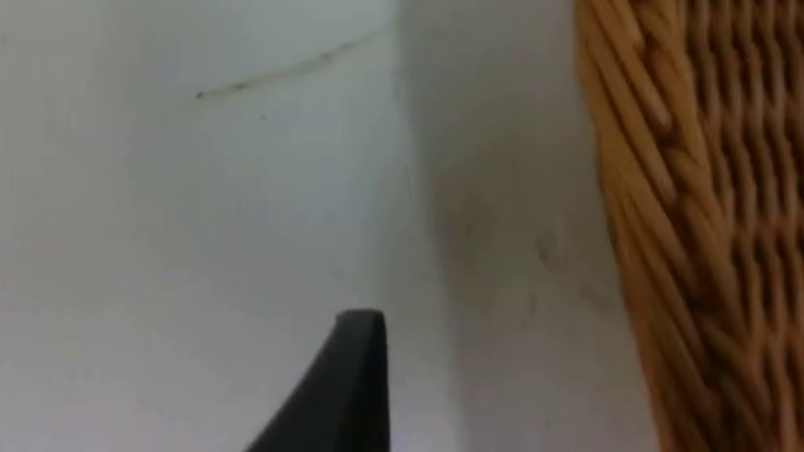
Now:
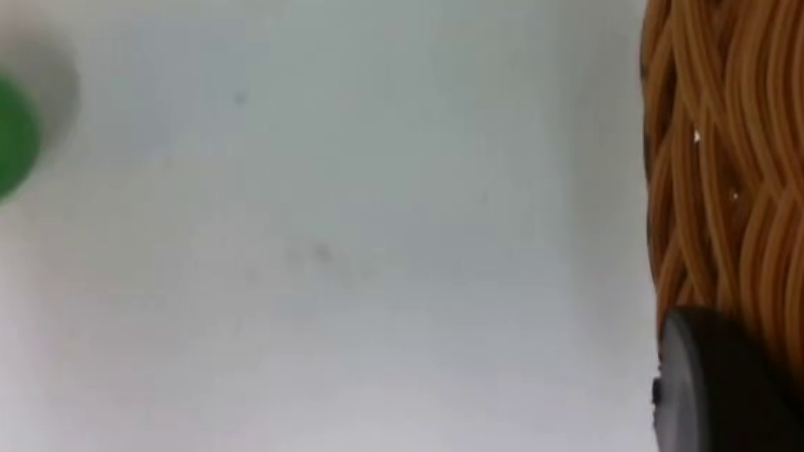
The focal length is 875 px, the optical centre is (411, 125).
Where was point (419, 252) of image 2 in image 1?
out of view
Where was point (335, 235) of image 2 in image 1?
out of view
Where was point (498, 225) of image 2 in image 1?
out of view
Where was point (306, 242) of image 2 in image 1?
out of view
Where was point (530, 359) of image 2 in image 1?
out of view
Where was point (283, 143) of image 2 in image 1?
out of view
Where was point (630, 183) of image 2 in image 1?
out of view
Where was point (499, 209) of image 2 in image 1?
out of view
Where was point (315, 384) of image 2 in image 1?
out of view
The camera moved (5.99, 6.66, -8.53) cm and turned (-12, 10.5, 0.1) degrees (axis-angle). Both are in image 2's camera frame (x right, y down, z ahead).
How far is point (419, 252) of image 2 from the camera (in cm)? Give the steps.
In image 1: out of view, so can't triangulate
Depth ≈ 30.7 cm
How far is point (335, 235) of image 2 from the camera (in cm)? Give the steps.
In image 1: out of view, so can't triangulate
Depth ≈ 29.6 cm
